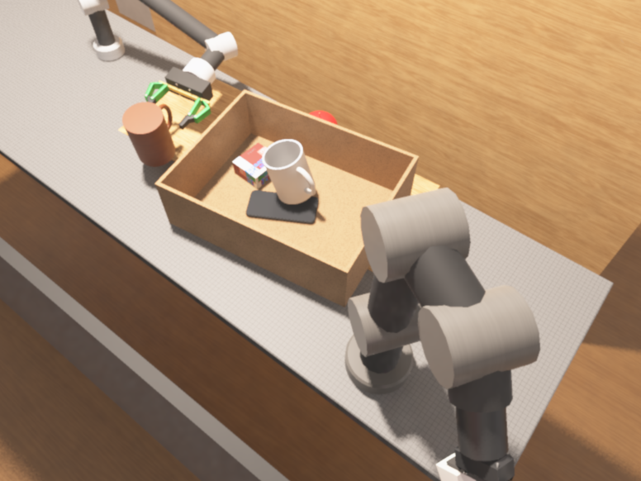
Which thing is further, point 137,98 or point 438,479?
point 137,98

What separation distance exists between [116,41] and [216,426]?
43.58 inches

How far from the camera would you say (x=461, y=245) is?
1.924ft

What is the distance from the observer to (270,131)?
4.021 ft

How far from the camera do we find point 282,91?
1884mm

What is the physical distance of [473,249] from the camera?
1.087 m

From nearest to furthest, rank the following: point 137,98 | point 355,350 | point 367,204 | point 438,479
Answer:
1. point 438,479
2. point 355,350
3. point 367,204
4. point 137,98

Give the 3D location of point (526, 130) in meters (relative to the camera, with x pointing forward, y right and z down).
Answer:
(1.368, 0.509, -0.271)

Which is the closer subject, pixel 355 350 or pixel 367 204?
pixel 355 350

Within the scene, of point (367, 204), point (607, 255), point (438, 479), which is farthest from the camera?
point (607, 255)

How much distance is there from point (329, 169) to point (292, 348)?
423mm

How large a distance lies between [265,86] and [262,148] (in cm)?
81.7

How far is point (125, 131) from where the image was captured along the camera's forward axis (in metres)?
1.272

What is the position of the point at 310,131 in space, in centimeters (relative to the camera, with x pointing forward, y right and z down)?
(115.9, -2.2, -22.7)

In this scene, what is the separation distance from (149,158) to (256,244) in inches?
12.81

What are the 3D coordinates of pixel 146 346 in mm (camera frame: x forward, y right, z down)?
(1848, -580, 354)

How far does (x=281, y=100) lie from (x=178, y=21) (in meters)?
0.727

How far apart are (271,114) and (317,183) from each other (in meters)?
0.178

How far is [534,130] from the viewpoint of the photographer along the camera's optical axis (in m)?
1.355

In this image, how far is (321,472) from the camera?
1621 millimetres

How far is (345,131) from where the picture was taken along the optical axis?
1.105 meters

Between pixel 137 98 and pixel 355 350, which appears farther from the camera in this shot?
pixel 137 98

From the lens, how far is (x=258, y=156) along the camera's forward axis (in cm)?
117.4
